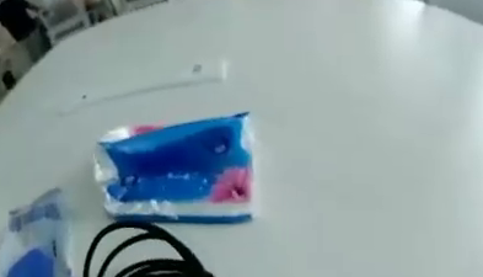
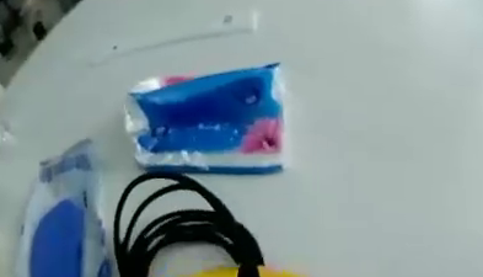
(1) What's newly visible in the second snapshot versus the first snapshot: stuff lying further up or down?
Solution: Down
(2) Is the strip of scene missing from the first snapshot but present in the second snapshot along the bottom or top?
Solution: Bottom
